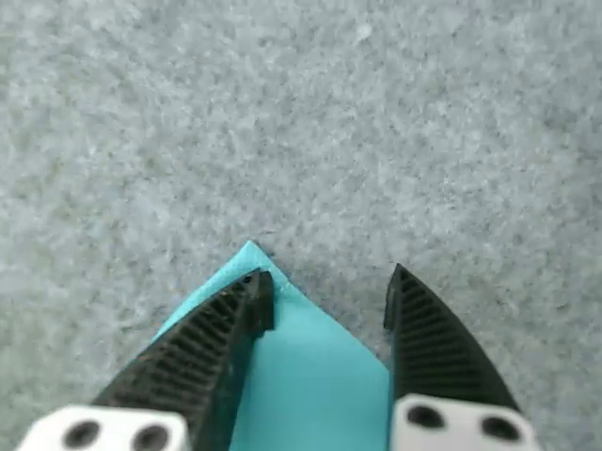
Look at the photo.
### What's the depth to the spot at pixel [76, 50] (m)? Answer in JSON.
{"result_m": 0.123}

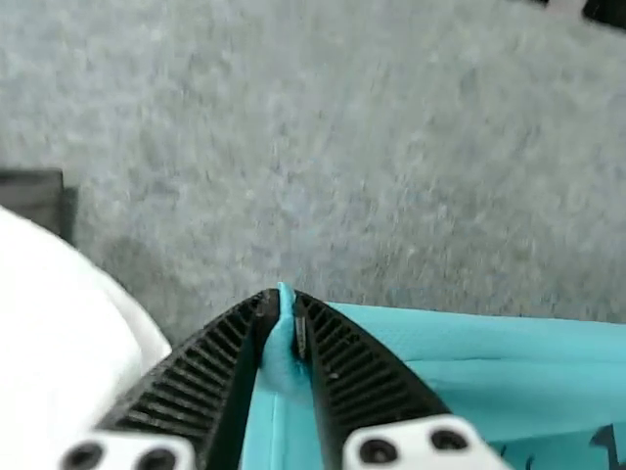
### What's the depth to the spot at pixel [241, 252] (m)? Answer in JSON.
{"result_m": 0.225}

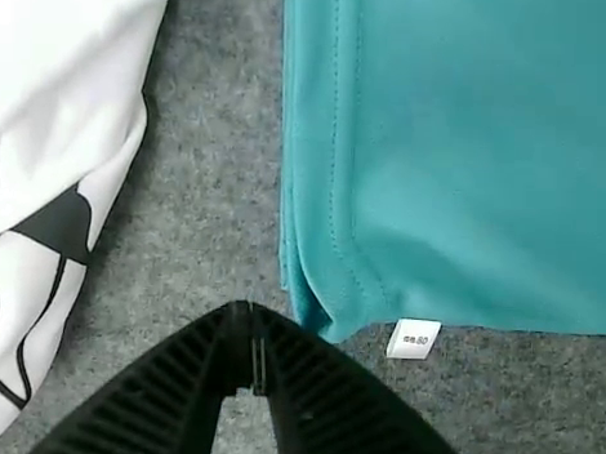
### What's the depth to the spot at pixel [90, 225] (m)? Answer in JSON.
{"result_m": 0.161}

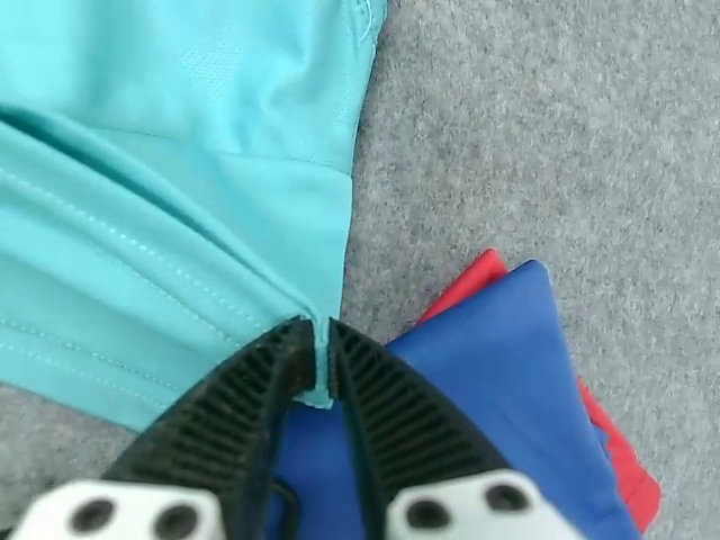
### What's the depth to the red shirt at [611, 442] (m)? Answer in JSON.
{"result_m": 0.244}

